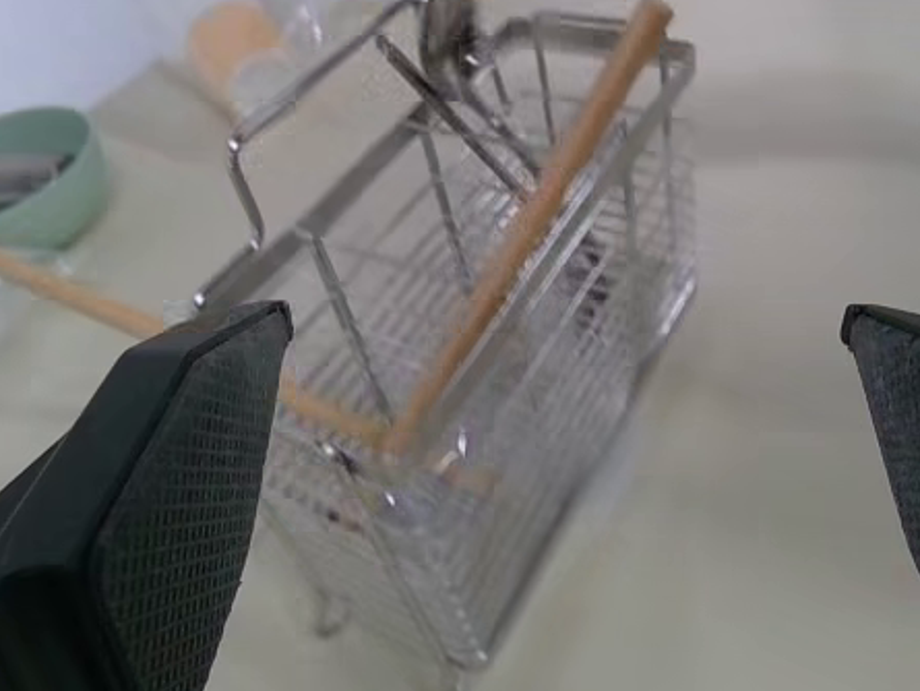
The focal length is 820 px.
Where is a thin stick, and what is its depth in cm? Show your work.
Location: (648, 23)
Endpoints: (399, 451), (661, 2)
Apparent span = √((661 − 399)² + (451 − 2)²) = 520 px
Physical span ≈ 12.3 cm
Distance = focal length × physical span ÷ apparent span = 820 × 12.3 ÷ 520 = 19.4 cm
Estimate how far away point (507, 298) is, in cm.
21.4
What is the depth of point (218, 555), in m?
0.077
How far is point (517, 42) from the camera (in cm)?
31.1
